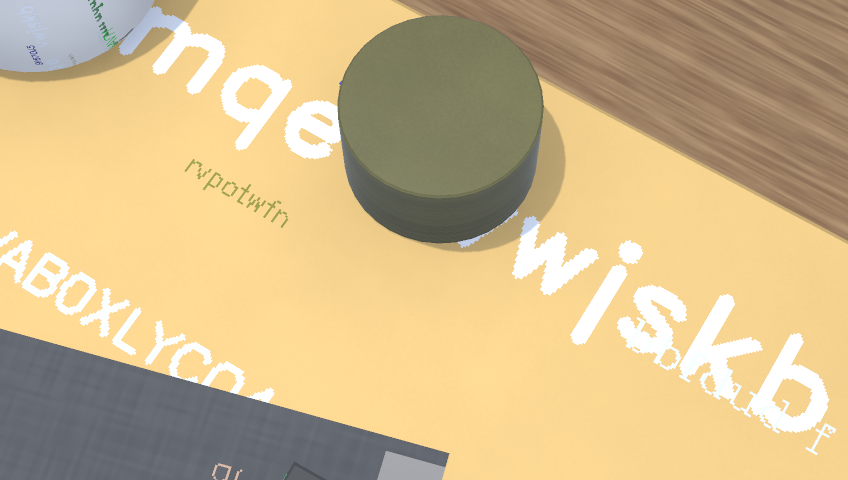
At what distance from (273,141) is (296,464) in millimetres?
143

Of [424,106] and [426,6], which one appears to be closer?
[424,106]

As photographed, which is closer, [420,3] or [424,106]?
[424,106]

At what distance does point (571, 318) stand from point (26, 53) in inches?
7.04

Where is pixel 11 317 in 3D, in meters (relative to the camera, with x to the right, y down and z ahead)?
(-0.119, 0.022, 0.424)

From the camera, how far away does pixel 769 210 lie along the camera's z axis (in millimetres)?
435

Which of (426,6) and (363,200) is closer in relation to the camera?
(363,200)

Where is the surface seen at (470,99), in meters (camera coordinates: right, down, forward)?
(0.013, -0.039, 0.413)

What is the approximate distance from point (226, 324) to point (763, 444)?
154 mm

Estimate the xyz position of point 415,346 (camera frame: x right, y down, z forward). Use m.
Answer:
(-0.002, 0.030, 0.420)

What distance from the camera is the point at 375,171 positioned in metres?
0.41

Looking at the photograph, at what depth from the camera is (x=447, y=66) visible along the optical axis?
41.7cm

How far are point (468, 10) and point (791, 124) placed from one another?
0.31 m

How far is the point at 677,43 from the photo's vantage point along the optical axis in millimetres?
1346

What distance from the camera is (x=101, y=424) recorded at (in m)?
0.41

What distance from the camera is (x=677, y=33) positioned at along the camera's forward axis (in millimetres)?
1350

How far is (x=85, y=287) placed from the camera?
1.404 feet

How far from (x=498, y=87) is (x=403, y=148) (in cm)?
3.3

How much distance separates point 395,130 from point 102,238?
0.10 metres

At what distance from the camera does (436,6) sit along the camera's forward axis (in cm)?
136.4

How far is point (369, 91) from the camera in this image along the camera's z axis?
41.4cm
